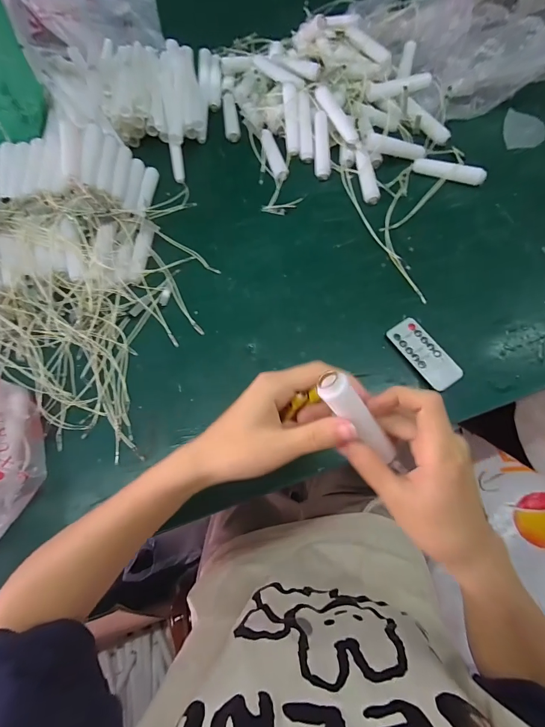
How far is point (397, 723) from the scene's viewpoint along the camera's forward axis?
0.203 metres

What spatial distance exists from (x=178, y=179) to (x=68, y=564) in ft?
1.548

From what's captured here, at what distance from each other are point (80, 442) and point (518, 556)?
2.057ft

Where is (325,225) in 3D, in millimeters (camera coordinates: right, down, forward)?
(70, -181, 454)

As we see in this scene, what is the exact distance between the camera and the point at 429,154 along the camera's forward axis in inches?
19.59

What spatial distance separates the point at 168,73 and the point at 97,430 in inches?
20.39

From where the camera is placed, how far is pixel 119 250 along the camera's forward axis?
0.428 metres

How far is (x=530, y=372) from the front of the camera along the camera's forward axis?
1.222 ft

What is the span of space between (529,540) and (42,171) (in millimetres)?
860

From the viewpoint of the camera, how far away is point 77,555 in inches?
9.97

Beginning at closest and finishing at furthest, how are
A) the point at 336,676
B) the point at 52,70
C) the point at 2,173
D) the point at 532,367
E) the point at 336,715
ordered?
1. the point at 336,715
2. the point at 336,676
3. the point at 532,367
4. the point at 2,173
5. the point at 52,70

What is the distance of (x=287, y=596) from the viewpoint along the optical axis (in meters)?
0.370

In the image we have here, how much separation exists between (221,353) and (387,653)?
0.309 m

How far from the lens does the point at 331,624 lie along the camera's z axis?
0.328 m

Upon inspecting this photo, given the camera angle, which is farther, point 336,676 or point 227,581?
point 227,581

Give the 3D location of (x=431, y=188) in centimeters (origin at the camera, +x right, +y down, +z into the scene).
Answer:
(20.9, -23.1, 45.6)

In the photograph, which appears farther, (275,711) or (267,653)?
(267,653)

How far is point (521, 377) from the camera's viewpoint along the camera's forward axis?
0.368 metres

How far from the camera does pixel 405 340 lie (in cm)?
38.4

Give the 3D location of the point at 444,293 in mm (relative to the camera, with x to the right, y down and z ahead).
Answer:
(200, -81, 402)

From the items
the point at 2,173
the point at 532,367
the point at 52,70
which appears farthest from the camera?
the point at 52,70

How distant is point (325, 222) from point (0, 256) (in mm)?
393

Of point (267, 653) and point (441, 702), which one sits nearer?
point (441, 702)
